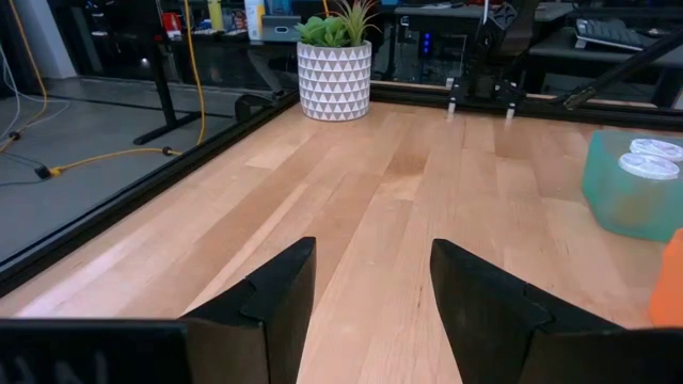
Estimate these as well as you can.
how far till the fingertips are even with the white cap at (665, 149)
25.8 cm along the approach axis.

Does the white cap at (665, 149) lie on the left-hand or right-hand side of the gripper?
Going by the photo, right.

